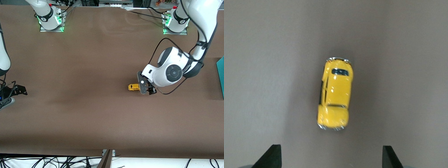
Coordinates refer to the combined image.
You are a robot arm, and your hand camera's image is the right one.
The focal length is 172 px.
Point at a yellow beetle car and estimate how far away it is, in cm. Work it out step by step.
Pixel: (334, 93)
Edges: (331, 128), (339, 58)
Size in the image = √((339 - 331)² + (128 - 58)²) = 70 px
Actual size ≈ 10.3 cm
Distance = focal length × actual size / size in the image = 172 × 10.3 / 70 = 25.3 cm
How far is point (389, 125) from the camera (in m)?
0.30
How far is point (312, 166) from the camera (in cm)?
27.6
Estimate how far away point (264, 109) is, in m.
0.26
